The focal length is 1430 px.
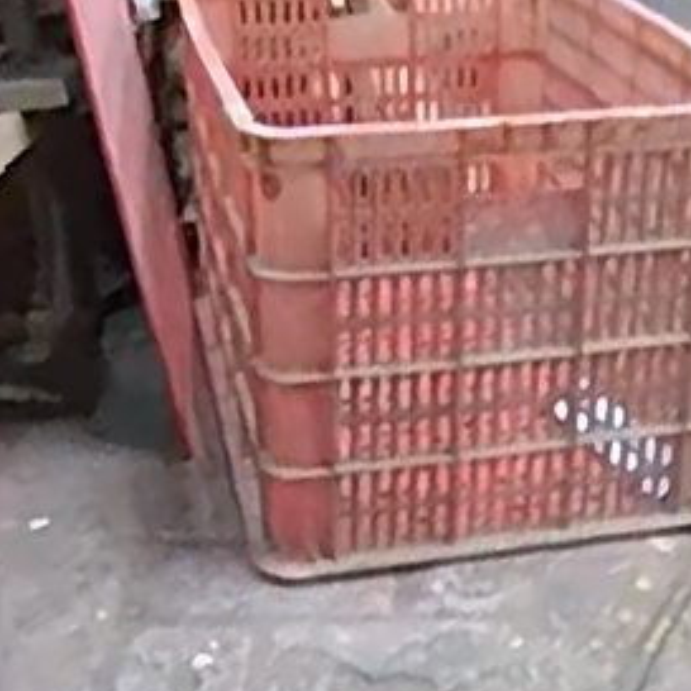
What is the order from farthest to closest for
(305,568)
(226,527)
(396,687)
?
(226,527) → (305,568) → (396,687)

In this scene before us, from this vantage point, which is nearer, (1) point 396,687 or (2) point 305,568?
(1) point 396,687

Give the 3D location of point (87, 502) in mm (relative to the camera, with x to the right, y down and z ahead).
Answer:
(-236, 143, 1349)

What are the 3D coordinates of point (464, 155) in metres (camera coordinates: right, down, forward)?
(0.088, -0.141, 1.053)

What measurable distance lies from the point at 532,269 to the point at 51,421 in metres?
0.589

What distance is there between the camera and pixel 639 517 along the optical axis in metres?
1.239

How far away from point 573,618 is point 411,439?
0.191 metres

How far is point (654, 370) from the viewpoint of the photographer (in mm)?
1169

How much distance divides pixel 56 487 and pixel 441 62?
0.662m

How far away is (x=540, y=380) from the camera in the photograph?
1.148 m

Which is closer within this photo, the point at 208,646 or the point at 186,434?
the point at 208,646

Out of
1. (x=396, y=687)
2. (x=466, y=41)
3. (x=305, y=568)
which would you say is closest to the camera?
(x=396, y=687)

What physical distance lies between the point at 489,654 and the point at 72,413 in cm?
56.6

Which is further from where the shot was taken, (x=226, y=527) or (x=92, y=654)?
(x=226, y=527)

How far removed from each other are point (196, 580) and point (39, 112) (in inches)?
16.42

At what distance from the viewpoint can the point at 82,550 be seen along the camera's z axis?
1276 mm

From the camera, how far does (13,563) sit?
49.09 inches

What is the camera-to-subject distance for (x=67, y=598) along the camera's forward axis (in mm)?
1185

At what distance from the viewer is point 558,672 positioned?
1072 millimetres

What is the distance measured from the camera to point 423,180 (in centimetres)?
106.1

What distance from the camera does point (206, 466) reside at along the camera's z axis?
53.39 inches

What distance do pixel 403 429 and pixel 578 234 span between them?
0.208 m

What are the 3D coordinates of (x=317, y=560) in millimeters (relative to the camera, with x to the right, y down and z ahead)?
(-22, 175, 1183)
